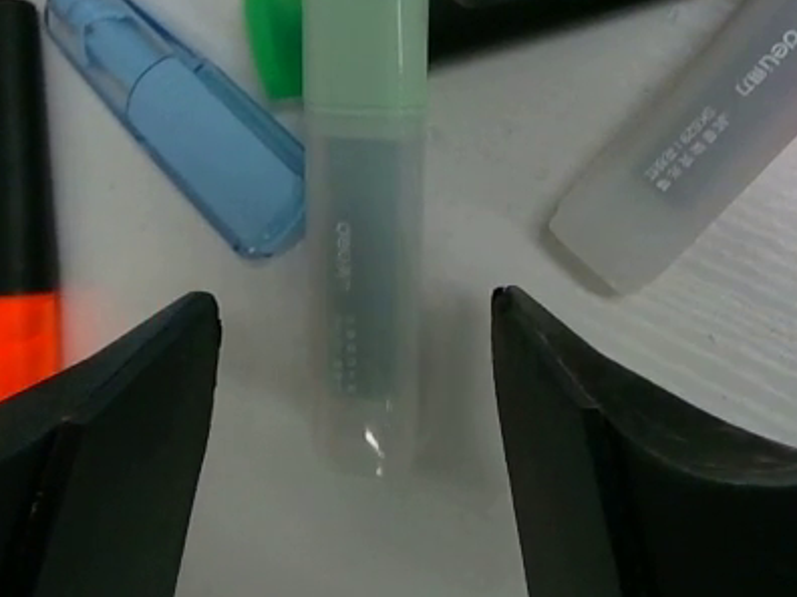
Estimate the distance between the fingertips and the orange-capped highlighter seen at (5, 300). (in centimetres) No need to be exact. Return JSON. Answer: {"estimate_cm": 9}
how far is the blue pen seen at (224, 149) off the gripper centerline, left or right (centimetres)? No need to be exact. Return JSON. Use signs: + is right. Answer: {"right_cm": -3}
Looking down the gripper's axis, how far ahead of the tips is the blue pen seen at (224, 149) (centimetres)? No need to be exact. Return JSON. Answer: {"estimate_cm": 4}
